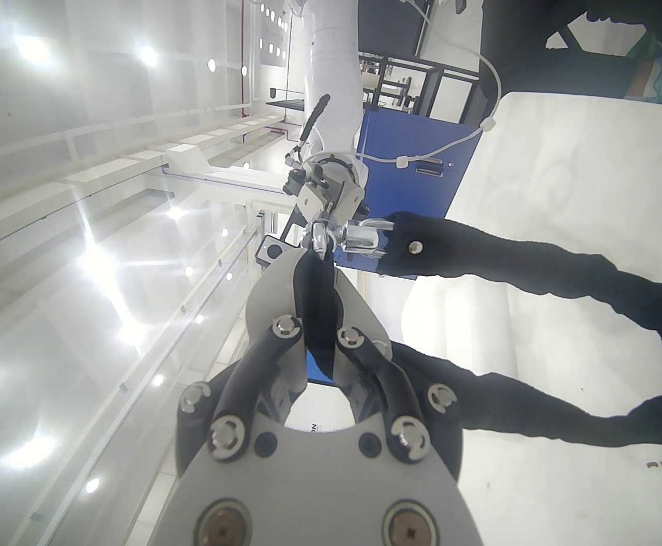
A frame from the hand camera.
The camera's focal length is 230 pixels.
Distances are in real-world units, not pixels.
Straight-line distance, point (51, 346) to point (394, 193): 11 feet.
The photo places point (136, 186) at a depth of 9 feet.
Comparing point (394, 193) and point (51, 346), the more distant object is point (51, 346).
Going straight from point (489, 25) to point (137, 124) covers 12 feet.
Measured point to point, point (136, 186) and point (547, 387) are 13 feet apart.
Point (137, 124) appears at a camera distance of 9 feet.
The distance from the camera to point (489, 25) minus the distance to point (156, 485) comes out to -10 feet.
